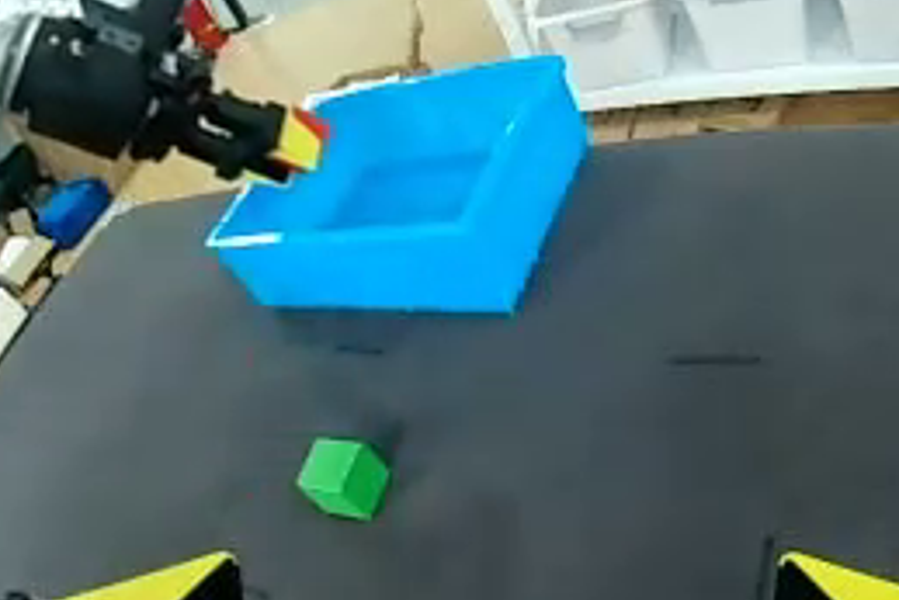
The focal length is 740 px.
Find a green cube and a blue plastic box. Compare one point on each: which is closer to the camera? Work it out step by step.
Green cube: pixel (345, 473), depth ~ 34.4 cm
Blue plastic box: pixel (428, 202), depth ~ 52.9 cm
Compare the depths: 34.4 < 52.9
Closer to the camera: green cube
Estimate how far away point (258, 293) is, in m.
0.504
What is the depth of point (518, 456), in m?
0.349
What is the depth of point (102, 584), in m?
0.391
